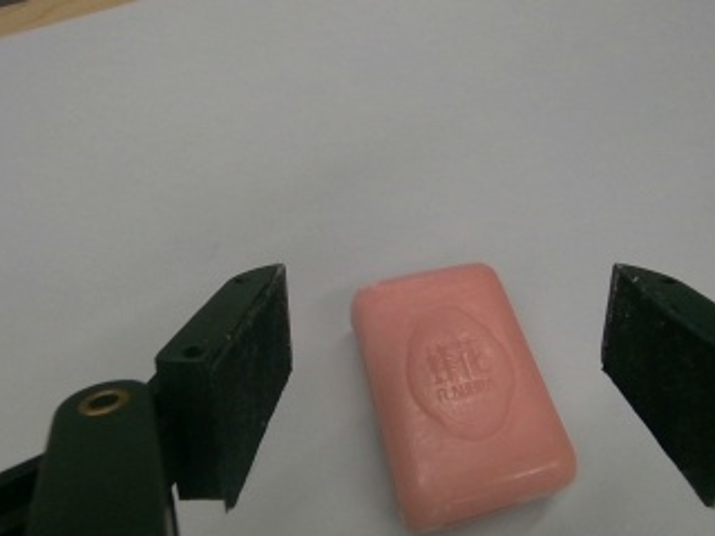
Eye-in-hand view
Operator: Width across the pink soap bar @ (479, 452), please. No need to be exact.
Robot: That'd be about 5 cm.
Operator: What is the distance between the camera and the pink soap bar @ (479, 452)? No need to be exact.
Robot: Approximately 14 cm.
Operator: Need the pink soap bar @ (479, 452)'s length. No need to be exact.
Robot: Approximately 7 cm.
